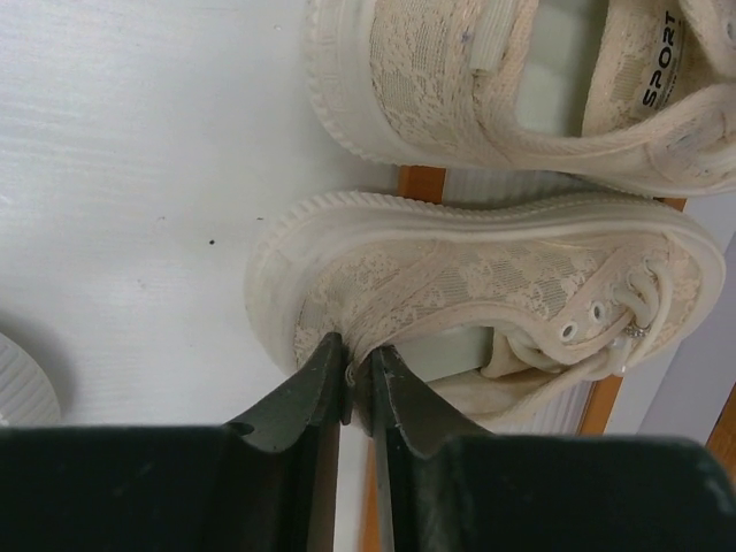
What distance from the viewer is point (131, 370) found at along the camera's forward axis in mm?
215

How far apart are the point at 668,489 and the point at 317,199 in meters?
0.160

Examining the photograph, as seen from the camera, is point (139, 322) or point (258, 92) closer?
point (258, 92)

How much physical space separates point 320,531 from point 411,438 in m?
0.023

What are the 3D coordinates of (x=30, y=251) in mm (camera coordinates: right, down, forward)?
(-136, -12, 180)

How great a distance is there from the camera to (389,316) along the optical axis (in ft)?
0.435

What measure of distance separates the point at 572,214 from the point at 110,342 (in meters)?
0.214

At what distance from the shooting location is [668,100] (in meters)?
0.161

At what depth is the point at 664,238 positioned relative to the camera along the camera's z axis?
200 mm

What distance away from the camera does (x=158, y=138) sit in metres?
0.179

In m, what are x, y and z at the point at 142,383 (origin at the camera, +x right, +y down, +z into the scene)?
(-0.111, 0.051, 0.219)

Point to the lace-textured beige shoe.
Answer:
(483, 288)

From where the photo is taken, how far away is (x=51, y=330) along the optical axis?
19.5cm

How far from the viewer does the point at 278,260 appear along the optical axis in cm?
15.8

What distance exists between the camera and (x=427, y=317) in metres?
0.136

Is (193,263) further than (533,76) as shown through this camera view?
Yes

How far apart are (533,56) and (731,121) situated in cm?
6.8

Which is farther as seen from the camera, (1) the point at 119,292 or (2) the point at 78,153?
(1) the point at 119,292
